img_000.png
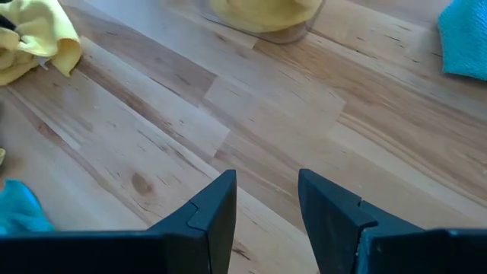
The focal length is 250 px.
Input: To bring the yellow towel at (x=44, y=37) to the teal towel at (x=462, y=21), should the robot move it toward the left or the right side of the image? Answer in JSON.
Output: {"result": "right"}
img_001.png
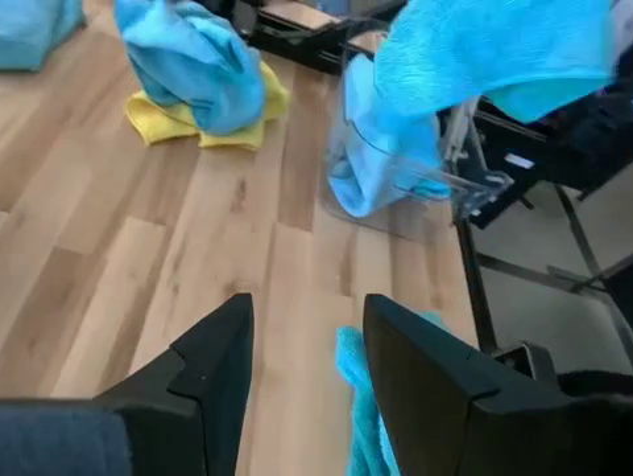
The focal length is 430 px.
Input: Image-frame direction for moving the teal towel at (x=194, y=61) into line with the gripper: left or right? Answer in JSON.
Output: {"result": "right"}
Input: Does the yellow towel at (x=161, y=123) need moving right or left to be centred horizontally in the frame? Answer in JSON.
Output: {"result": "right"}
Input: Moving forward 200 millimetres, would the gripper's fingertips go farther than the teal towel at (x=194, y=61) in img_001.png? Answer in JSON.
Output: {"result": false}
